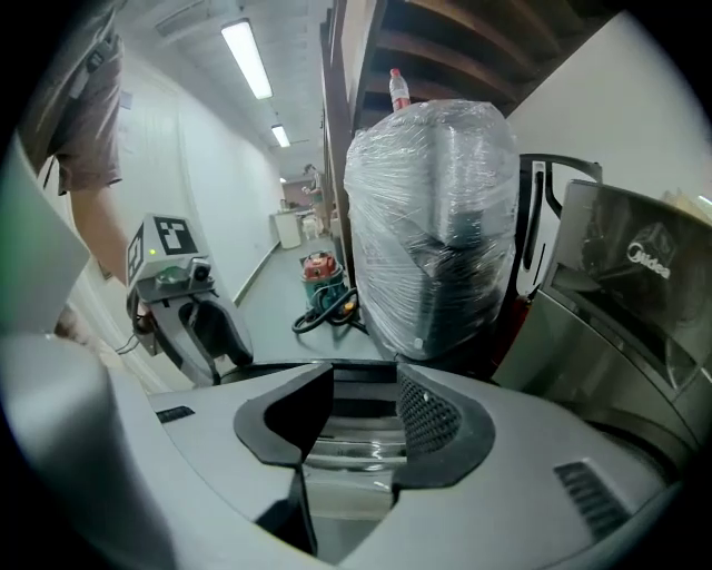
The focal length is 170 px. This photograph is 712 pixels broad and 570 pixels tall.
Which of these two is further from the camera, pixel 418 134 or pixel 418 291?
pixel 418 291

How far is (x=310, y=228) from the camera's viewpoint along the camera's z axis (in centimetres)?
411.6

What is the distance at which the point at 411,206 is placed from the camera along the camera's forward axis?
17.25 inches

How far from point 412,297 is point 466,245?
0.758 ft

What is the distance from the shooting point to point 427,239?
44.3cm

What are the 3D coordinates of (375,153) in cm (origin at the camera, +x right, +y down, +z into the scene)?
(4.5, -42.8, 46.3)

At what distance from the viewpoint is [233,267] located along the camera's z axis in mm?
1773

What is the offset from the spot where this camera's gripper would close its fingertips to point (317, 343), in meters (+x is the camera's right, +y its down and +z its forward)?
(-0.307, 0.364, 1.033)

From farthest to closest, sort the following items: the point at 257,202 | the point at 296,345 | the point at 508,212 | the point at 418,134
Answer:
the point at 257,202, the point at 296,345, the point at 508,212, the point at 418,134

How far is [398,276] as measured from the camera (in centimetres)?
55.7

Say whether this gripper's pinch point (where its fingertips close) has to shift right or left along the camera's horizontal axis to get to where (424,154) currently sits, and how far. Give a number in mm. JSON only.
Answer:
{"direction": "right", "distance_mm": 167}

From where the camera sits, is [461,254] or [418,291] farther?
[418,291]

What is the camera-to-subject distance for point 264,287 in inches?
79.53

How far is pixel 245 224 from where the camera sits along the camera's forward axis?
2.211 m

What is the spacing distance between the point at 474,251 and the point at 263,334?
1.525 m

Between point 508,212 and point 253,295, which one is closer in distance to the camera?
point 508,212

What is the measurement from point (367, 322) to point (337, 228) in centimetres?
103.2

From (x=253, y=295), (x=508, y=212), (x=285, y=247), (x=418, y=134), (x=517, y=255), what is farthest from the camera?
(x=285, y=247)

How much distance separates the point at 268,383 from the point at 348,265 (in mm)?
1416

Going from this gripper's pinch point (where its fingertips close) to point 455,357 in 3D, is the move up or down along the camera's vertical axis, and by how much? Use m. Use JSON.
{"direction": "down", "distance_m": 0.258}

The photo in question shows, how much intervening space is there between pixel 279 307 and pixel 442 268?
1585 mm

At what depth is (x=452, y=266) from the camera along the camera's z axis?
1.471 ft

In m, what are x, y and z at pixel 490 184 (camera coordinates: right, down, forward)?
(0.349, -0.274, 0.350)

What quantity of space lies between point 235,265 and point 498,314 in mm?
2588

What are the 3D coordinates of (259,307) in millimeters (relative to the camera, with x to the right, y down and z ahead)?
(-1091, 245, 1631)

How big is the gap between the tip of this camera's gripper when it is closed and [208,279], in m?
0.219

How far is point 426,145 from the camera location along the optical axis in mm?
336
